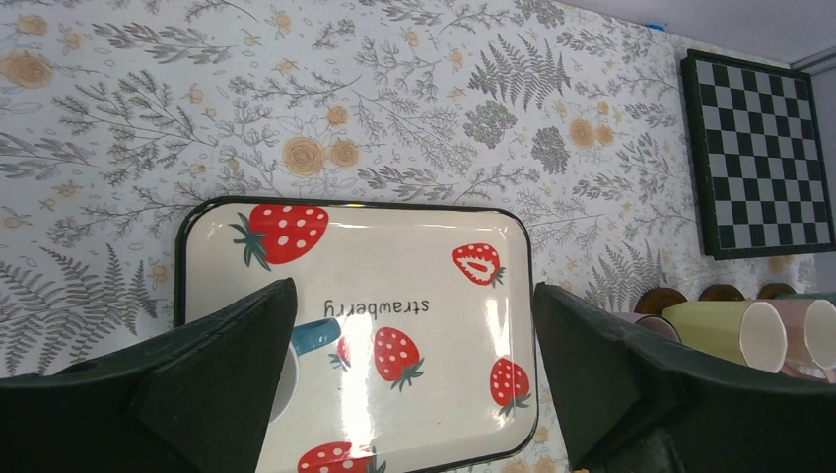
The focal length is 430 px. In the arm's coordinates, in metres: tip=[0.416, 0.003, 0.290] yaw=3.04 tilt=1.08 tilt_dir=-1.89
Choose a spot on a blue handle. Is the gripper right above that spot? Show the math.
Blue handle: at (314, 334)
Spot straight below the gripper: (307, 304)
Gap right in the image ≈ -0.005 m
Gap up in the image ≈ -0.024 m
Image right, in the arm's axes = (cos(yaw), sin(yaw)) = (cos(3.04), sin(3.04)) = (-0.995, 0.101)
Image up, in the arm's axes = (-sin(yaw), cos(yaw)) = (-0.101, -0.995)
Move = gap right × image right + gap up × image up = -0.005 × (-0.995, 0.101) + (-0.024) × (-0.101, -0.995) = (0.007, 0.023) m
Target = tip + move = (0.416, 0.003) + (0.007, 0.023) = (0.423, 0.026) m
Distance to move = √(0.007² + 0.023²) = 0.024 m
Lined up (within 0.02 m)? 0.024 ≥ 0.02, so no
